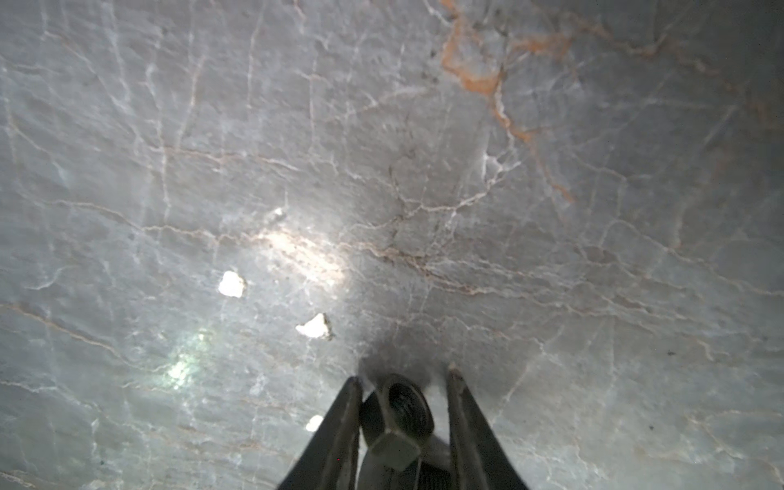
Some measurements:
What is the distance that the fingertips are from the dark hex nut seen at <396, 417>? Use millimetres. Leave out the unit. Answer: 12
